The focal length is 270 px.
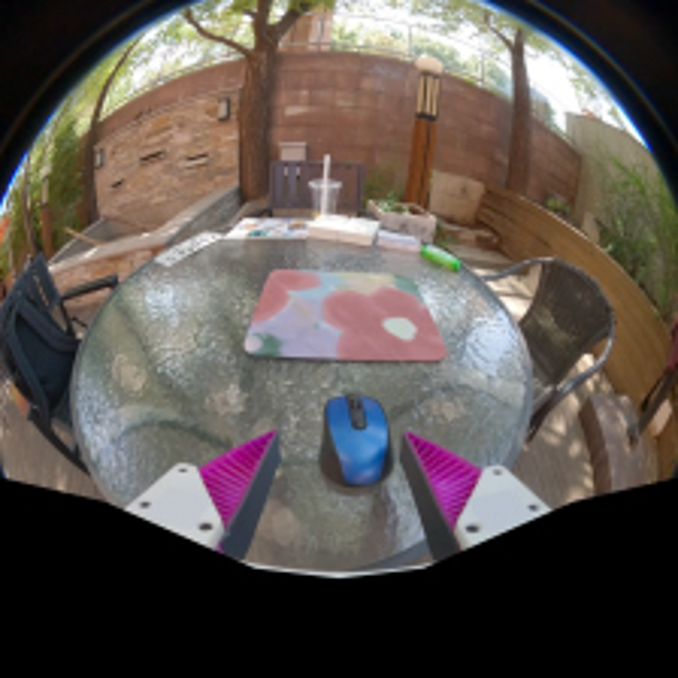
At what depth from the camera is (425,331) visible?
1.170 ft

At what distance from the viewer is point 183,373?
0.27m

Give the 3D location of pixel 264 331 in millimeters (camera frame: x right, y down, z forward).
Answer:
(-97, -9, 334)

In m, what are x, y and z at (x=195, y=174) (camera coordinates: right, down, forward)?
(-1.801, -2.049, 2.447)

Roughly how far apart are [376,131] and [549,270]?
9.606ft

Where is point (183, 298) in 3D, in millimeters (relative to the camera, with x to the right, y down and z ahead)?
(-259, -66, 381)

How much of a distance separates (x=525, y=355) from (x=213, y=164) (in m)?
3.50

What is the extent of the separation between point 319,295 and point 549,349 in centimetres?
91.9

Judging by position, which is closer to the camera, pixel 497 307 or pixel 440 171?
pixel 497 307

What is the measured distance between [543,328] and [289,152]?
10.157 feet

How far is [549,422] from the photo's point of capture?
105.6 cm

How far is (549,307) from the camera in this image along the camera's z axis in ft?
2.51

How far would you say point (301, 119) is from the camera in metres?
2.34

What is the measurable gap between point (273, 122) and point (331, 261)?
3.17 meters

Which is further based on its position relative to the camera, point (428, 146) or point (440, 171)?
point (440, 171)

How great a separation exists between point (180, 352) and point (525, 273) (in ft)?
10.57

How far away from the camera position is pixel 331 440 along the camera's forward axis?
0.658 ft

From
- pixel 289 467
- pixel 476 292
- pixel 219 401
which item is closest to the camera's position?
pixel 289 467

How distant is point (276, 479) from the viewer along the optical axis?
19.8 cm

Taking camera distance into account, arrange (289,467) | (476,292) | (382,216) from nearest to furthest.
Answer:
(289,467) → (476,292) → (382,216)

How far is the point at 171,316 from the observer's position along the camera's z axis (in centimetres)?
34.6

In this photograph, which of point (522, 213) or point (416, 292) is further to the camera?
point (522, 213)

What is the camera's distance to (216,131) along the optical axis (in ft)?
6.94
